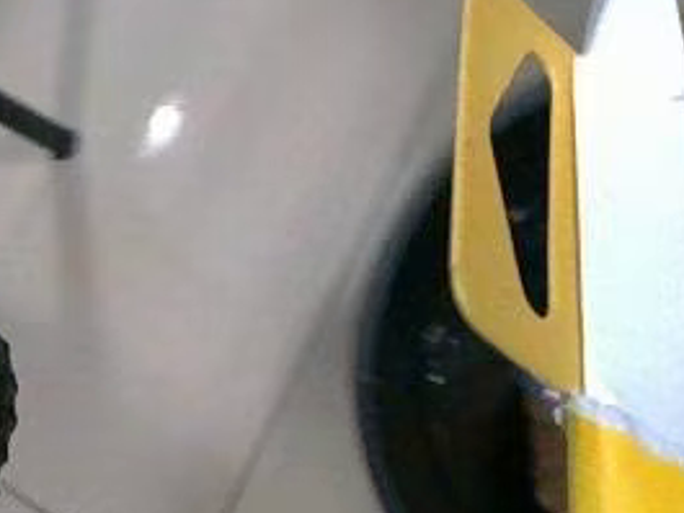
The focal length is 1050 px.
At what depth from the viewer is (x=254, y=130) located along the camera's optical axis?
0.809 meters

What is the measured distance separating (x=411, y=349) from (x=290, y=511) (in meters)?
0.270

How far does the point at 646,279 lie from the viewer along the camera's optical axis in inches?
4.35

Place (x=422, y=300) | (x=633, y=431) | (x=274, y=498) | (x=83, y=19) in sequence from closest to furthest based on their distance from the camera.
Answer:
(x=633, y=431) → (x=422, y=300) → (x=274, y=498) → (x=83, y=19)

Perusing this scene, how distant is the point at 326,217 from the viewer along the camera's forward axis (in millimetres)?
764

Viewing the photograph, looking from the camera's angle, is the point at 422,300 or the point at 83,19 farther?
the point at 83,19

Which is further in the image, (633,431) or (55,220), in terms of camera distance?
(55,220)

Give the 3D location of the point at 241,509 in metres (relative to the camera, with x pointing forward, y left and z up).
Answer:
(0.716, 0.069, -0.174)

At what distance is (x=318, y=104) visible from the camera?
2.612 ft

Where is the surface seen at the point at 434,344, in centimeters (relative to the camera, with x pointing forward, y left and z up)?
(49.3, -4.3, -4.1)

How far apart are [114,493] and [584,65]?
680 mm

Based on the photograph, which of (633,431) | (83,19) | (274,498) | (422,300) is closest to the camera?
(633,431)

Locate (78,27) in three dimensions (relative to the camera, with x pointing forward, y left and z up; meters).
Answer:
(0.903, 0.230, 0.200)

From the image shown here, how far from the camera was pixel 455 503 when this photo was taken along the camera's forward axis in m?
0.465

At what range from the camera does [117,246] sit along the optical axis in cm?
82.4

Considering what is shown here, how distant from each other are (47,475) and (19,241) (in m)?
0.201

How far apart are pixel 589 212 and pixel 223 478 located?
0.641 m

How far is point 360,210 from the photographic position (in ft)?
2.479

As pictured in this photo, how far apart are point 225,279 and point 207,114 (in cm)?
14.1

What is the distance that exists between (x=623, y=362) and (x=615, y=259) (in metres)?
0.014

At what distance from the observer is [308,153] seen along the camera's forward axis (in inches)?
30.95

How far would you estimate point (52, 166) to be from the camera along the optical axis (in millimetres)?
870

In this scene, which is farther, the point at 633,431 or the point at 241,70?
the point at 241,70
